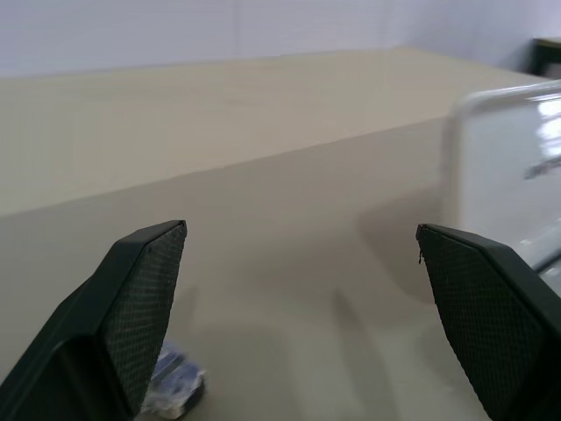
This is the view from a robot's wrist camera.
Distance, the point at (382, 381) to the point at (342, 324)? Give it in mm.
29 mm.
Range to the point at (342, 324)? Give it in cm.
15.8 cm.
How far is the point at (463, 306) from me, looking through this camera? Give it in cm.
7.8 cm.
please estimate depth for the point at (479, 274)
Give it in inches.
2.9 in.
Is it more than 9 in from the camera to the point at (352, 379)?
No.
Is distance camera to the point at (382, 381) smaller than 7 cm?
No.
